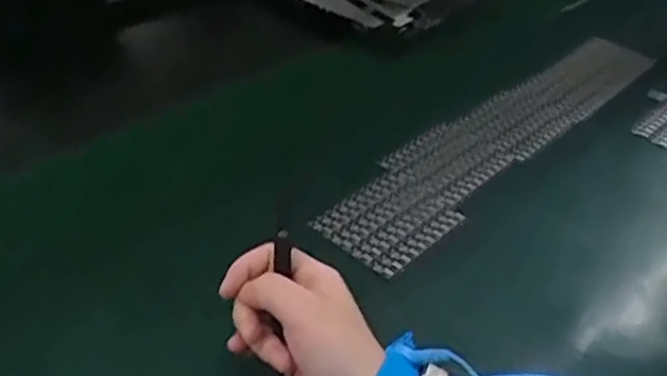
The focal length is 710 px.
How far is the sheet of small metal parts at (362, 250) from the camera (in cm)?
56.1
